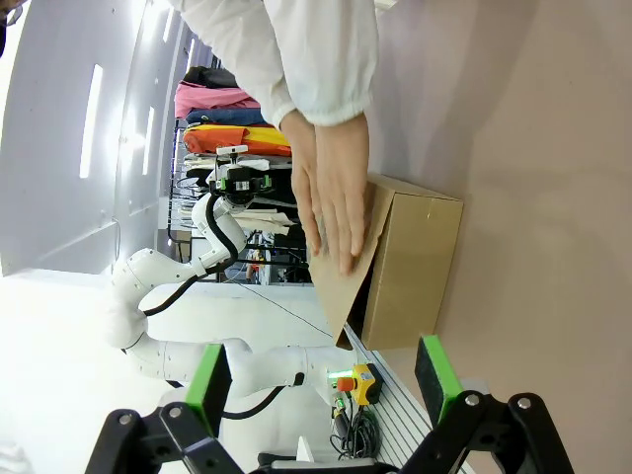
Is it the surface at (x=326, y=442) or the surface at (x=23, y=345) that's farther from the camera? The surface at (x=326, y=442)
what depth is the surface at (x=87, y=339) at Approx. 1.74 m
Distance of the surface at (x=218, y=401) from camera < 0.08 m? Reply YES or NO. NO
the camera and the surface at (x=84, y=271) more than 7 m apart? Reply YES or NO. NO
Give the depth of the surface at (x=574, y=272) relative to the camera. Approx. 0.22 m
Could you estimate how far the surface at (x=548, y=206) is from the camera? Approx. 0.24 m
